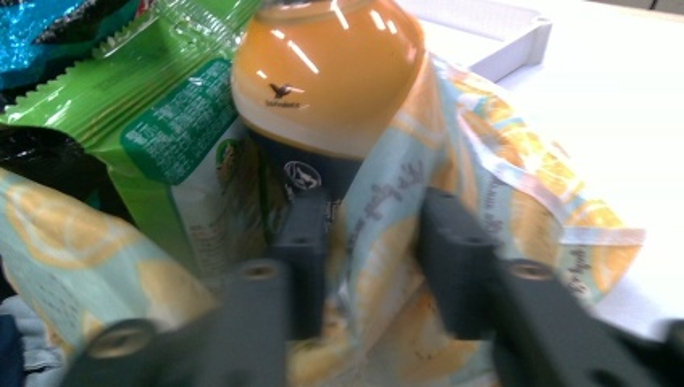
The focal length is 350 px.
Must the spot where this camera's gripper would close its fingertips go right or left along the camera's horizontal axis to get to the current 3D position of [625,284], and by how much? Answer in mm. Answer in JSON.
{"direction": "right", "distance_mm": 128}

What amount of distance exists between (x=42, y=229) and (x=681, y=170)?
301 millimetres

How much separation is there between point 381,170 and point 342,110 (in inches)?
0.63

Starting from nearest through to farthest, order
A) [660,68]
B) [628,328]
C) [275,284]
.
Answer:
[275,284] < [628,328] < [660,68]

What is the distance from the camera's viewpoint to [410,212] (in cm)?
8.5

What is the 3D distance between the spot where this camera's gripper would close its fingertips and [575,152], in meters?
0.194

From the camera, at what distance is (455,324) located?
76mm

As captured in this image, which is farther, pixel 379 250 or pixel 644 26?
pixel 644 26

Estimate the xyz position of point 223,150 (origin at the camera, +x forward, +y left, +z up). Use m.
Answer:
(0.093, 0.031, 0.011)

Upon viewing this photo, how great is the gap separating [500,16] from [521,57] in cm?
6.8

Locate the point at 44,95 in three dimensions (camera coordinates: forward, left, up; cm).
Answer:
(8.4, 7.2, 2.4)

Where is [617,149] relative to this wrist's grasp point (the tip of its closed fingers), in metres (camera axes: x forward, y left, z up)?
(0.117, -0.173, 0.036)

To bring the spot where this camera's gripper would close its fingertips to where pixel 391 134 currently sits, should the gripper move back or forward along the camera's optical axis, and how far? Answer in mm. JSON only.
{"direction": "back", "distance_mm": 33}

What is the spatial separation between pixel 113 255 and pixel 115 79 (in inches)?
1.93

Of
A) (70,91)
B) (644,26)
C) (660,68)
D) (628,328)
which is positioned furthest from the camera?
(644,26)

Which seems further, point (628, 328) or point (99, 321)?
point (628, 328)

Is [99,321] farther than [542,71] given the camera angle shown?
No

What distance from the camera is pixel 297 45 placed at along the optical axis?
0.075m

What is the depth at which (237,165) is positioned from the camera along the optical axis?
3.88 inches

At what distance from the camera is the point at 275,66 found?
7.6 cm

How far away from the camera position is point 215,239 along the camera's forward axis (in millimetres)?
96

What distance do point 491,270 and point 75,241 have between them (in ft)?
0.286

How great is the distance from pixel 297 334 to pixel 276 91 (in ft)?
0.177

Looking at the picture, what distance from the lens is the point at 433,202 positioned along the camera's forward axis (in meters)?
0.087

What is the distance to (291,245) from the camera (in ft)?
0.238

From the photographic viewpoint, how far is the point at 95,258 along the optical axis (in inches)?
2.88

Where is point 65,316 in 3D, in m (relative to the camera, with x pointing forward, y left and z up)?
(0.075, 0.060, -0.027)
